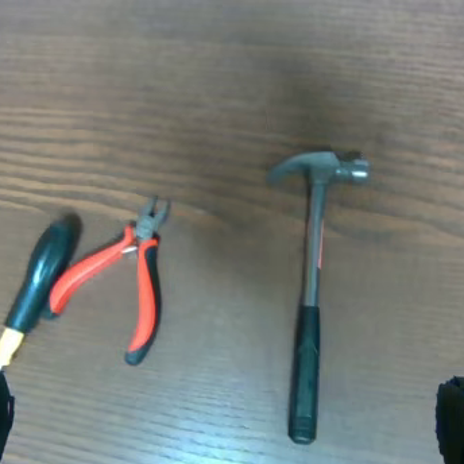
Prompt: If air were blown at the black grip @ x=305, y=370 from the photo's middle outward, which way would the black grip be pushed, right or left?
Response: right

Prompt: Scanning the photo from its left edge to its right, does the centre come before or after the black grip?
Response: before

